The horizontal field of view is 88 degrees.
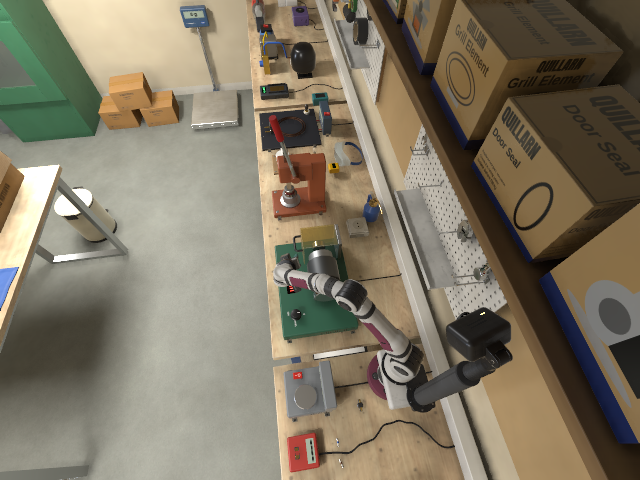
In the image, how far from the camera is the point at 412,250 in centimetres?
149.0

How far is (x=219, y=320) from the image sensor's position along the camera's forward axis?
2.281 m

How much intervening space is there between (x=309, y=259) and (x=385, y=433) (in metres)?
0.682

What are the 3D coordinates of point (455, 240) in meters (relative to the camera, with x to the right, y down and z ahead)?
(0.415, 0.002, 1.018)

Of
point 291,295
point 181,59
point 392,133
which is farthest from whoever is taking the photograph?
point 181,59

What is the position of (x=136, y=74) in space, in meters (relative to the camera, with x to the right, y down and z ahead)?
(-1.722, -1.553, 3.120)

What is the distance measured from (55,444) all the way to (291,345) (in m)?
1.683

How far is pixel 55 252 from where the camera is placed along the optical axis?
8.381 ft

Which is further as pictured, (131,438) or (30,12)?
(30,12)

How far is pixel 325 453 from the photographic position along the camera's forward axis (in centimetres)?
111.1

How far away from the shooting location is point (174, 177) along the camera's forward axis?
297.1cm

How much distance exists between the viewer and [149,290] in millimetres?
2394

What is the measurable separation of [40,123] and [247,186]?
2.029 m

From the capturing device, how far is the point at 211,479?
1810 mm

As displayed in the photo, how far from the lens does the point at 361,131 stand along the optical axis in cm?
187.5

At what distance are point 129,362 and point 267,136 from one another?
167.3 centimetres

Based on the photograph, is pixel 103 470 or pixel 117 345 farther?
pixel 117 345

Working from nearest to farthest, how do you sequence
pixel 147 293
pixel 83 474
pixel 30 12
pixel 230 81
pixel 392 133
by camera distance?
1. pixel 392 133
2. pixel 83 474
3. pixel 147 293
4. pixel 30 12
5. pixel 230 81

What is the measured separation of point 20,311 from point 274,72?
2415 mm

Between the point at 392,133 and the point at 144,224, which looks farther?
the point at 144,224

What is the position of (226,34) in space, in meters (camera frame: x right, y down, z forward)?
(-0.891, -1.959, 3.168)

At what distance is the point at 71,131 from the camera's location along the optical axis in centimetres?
317.1

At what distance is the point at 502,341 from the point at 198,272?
224.1 cm
